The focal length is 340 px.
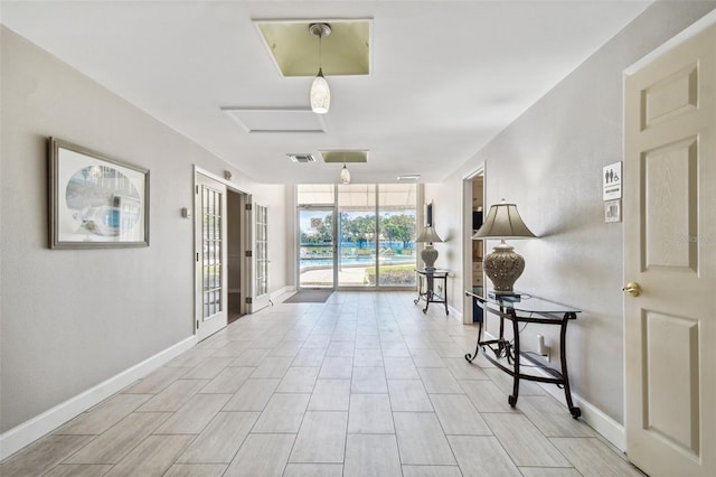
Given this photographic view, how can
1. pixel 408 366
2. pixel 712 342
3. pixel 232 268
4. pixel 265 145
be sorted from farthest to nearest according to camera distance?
pixel 232 268, pixel 265 145, pixel 408 366, pixel 712 342

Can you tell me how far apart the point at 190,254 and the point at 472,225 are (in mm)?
3939

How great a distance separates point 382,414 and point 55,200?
102 inches

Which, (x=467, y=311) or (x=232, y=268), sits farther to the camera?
(x=232, y=268)

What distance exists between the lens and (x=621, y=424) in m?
1.96

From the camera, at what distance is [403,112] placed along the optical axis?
3125 millimetres

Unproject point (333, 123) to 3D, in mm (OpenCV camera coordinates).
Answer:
(-243, -1158, 3432)

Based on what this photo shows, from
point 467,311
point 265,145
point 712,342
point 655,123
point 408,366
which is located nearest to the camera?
point 712,342

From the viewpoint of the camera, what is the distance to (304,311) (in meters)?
6.00

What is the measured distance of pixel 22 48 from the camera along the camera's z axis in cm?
202

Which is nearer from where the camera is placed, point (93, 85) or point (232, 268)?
point (93, 85)

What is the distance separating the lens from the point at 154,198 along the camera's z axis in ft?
10.9

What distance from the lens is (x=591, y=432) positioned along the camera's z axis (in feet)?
7.01

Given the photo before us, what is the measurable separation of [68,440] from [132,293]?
1185mm

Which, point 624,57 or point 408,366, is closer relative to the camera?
point 624,57

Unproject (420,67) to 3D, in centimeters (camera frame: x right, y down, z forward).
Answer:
(43, -117, 233)

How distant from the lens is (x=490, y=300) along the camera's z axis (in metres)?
2.90

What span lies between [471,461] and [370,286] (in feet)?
22.0

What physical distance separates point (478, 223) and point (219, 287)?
3.95 meters

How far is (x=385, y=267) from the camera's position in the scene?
336 inches

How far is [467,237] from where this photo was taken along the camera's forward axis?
16.8ft

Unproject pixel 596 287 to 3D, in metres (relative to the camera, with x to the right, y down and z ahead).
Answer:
(1.53, 0.31, 2.17)

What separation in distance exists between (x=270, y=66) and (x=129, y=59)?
916mm
